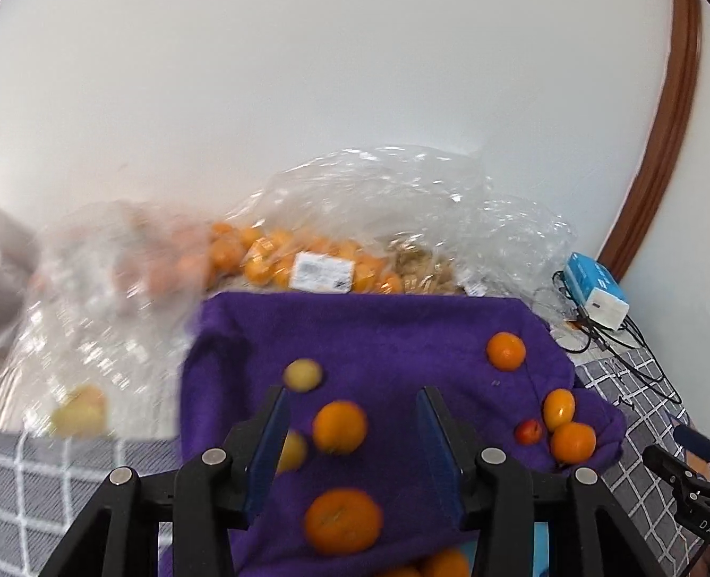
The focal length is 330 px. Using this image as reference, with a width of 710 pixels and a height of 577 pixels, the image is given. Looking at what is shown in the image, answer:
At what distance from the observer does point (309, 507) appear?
14.4 centimetres

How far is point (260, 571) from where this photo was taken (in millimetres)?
101

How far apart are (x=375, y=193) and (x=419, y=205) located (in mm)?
59

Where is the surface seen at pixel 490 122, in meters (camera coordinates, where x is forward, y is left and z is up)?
(0.371, -0.180, 0.225)

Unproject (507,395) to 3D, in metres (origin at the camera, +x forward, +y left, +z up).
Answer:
(0.269, -0.143, -0.098)

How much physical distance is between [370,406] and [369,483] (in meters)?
0.06

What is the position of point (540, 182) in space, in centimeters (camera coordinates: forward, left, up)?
(44.3, -29.5, 17.4)

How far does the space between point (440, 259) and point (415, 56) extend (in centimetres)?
24.5

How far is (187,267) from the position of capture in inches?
9.93

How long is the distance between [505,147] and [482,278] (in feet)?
0.66

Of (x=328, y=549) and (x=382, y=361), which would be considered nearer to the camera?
(x=328, y=549)

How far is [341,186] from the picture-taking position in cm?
33.9

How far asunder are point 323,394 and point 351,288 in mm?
124

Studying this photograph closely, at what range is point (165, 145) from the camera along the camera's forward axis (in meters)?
0.30

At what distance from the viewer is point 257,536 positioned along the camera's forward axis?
120mm

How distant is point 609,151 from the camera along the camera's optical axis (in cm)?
42.5

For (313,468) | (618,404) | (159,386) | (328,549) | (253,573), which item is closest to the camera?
(253,573)

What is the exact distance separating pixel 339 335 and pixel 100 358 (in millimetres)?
199

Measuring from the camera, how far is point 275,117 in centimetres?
31.9

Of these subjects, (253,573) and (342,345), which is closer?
(253,573)

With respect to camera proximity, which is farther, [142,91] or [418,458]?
[142,91]

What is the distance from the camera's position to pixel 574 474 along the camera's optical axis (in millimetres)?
61

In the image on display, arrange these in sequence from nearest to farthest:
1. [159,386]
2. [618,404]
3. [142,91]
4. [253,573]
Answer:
[253,573], [159,386], [142,91], [618,404]
